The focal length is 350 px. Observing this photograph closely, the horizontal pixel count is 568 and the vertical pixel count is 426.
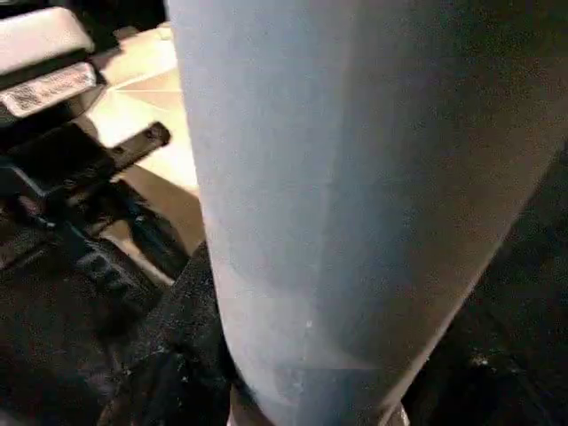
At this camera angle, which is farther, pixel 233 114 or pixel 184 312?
pixel 184 312

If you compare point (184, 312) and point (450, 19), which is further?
point (184, 312)

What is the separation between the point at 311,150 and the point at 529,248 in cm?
25.9

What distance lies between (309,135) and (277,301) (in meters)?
0.029

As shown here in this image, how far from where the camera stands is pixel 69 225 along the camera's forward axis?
18.7cm

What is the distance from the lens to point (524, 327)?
191 millimetres

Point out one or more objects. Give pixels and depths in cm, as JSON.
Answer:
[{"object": "pale leg shaft", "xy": [354, 196], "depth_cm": 4.3}]

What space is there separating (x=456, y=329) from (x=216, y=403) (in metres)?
0.052

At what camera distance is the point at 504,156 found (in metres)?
0.040

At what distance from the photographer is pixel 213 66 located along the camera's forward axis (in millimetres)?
41

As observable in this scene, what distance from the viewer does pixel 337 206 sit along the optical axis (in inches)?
1.73

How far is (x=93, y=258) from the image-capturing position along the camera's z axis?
188 mm

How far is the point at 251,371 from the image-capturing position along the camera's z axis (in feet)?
0.239

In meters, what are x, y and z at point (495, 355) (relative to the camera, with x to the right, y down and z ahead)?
(0.042, 0.027, 0.067)

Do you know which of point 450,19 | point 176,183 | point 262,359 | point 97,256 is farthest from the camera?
point 176,183

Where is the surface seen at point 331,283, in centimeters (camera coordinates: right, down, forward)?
(0.7, 1.0, 5.1)

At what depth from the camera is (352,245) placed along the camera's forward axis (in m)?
0.047

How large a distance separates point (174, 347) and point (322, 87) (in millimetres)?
55
